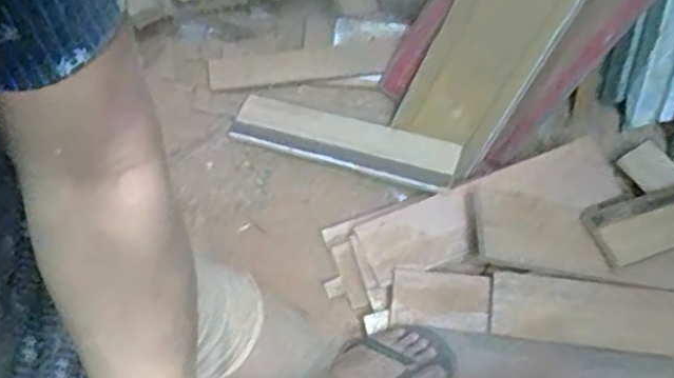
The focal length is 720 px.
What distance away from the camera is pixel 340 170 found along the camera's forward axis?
1.445 meters

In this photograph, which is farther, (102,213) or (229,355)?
(229,355)

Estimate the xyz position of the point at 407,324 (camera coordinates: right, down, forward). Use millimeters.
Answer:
(122, 238, 1275)

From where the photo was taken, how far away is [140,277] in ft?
1.290

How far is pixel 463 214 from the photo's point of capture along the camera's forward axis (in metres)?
1.330

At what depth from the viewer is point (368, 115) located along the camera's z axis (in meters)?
1.539

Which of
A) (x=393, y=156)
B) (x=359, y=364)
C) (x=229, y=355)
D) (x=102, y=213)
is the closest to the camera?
(x=102, y=213)

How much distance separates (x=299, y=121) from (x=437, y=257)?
1.286 feet

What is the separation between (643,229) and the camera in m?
1.272

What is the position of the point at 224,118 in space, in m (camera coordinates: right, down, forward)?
(-0.236, -0.147, 1.492)

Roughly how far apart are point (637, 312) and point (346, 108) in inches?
26.91

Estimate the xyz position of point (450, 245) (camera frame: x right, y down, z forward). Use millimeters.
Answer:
(203, 102, 1312)

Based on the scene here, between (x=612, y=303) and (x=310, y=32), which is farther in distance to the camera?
(x=310, y=32)

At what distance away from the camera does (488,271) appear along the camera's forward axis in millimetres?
1277

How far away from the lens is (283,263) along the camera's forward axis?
1.373 meters

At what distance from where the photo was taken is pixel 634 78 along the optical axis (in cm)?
143.5

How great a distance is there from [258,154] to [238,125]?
0.073 meters

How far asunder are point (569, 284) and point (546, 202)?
153 mm

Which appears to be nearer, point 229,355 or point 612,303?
point 229,355

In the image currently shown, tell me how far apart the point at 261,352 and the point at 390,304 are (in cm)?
61.1

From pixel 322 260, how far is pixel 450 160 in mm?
304

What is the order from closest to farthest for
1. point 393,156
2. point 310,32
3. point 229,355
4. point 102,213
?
1. point 102,213
2. point 229,355
3. point 393,156
4. point 310,32

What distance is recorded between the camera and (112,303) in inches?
15.89
